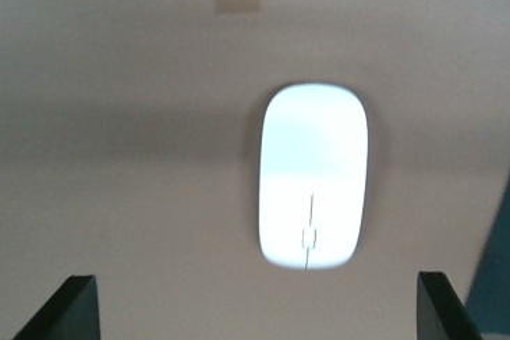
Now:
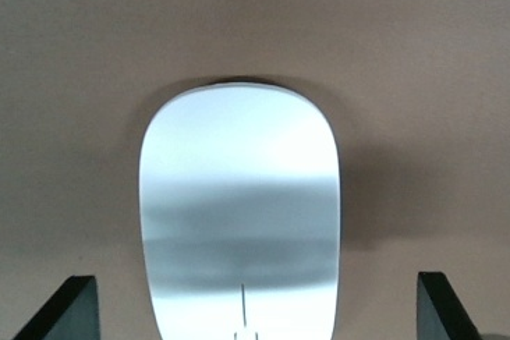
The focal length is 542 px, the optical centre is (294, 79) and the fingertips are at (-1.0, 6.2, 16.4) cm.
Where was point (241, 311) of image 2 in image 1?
[309, 212]
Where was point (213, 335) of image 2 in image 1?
[290, 231]
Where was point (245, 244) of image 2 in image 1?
[316, 171]
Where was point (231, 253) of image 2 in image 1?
[307, 174]
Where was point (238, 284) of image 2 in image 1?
[310, 193]
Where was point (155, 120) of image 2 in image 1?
[273, 100]
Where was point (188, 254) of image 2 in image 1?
[285, 172]
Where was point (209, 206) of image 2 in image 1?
[298, 147]
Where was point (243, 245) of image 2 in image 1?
[314, 172]
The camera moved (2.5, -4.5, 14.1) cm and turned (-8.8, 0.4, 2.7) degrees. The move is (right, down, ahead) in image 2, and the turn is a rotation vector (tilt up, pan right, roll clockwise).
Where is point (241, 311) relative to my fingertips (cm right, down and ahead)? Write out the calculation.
Match in image 1: (309, 212)
Lens distortion: small
Corrected for the turn = (309, 212) rotated by (8.8, -0.4, -2.7) degrees = (309, 126)
Shift in y = 126 - 311 = -185 px
Pixels from centre = 126 - 79 = 47 px
Depth = (focal length × move down - pixels from centre × move ahead) / shift = (542 × (-4.5) - 47 × 14.1) / (-185) = (-2439 - 662.7) / (-185) = -3101.7 / (-185) = 16.8 cm
Right of the camera = (x - centre x) × depth / focal length = (241 - 294) × 16.8 / 542 = -1.6 cm
Down from the camera = (y - centre y) × depth / focal length = (311 - 79) × 16.8 / 542 = 7.2 cm
From the fingertips = (right, down, depth) - fingertips = (-1.6, 7.2, 16.8) - (-1.0, 6.2, 16.4) = (-0.6, 1.0, 0.4) cm
Between the fingers? maybe
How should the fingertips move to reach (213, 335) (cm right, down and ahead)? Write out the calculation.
Match in image 1: (290, 231)
Lens distortion: small
Corrected for the turn = (290, 231) rotated by (8.8, -0.4, -2.7) degrees = (291, 144)
Shift in y = 144 - 335 = -191 px
Pixels from centre = 144 - 79 = 65 px
Depth = (focal length × move down - pixels from centre × move ahead) / shift = (542 × (-4.5) - 65 × 14.1) / (-191) = (-2439 - 916.5) / (-191) = -3355.5 / (-191) = 17.6 cm
Right of the camera = (x - centre x) × depth / focal length = (213 - 294) × 17.6 / 542 = -2.6 cm
Down from the camera = (y - centre y) × depth / focal length = (335 - 79) × 17.6 / 542 = 8.3 cm
From the fingertips = (right, down, depth) - fingertips = (-2.6, 8.3, 17.6) - (-1.0, 6.2, 16.4) = (-1.6, 2.1, 1.2) cm
Between the fingers? no
